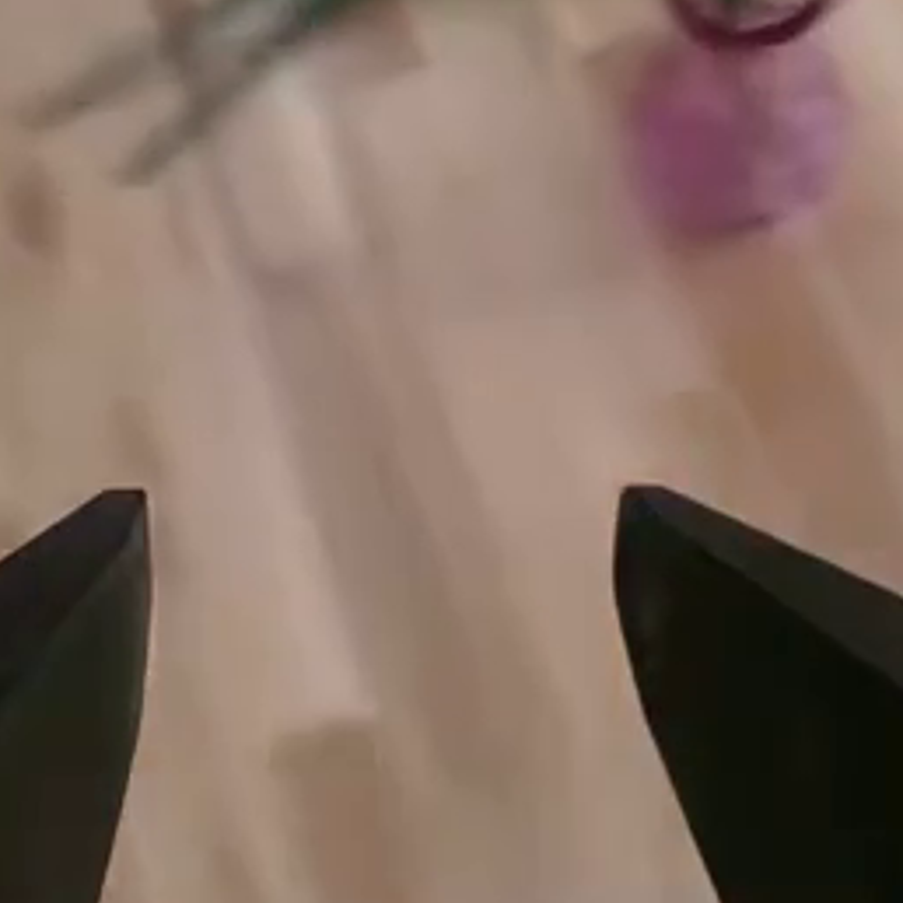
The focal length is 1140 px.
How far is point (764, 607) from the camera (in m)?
0.079
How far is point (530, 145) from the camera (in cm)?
36.9
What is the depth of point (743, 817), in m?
0.082
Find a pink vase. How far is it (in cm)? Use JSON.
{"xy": [740, 113], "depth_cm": 34.6}
